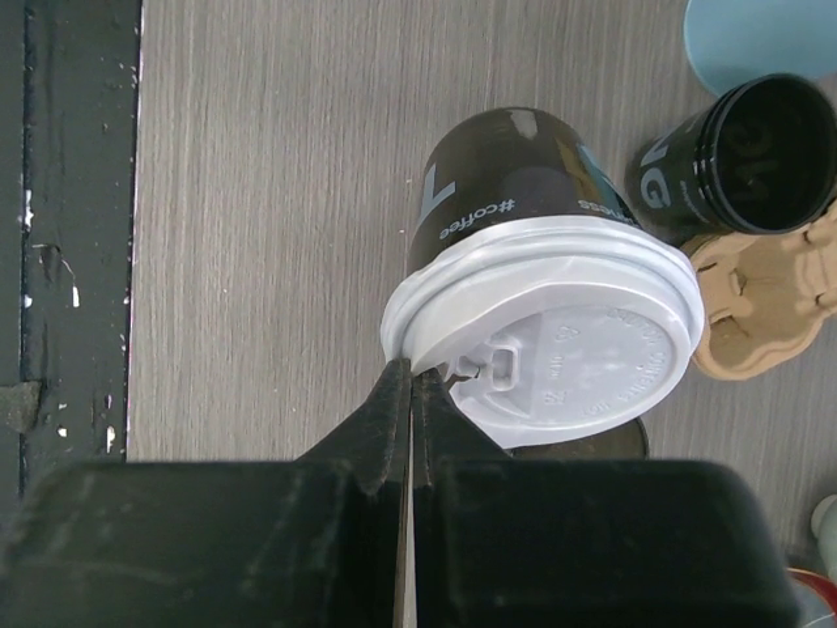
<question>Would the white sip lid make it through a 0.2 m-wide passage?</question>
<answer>yep</answer>
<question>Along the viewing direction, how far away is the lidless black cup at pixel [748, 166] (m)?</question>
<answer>around 0.346 m</answer>
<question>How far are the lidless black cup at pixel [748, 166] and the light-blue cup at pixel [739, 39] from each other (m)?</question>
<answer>around 0.084 m</answer>
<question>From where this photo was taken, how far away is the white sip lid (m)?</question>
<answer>around 0.126 m</answer>
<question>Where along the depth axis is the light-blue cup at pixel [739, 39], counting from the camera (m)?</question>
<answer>around 0.340 m</answer>
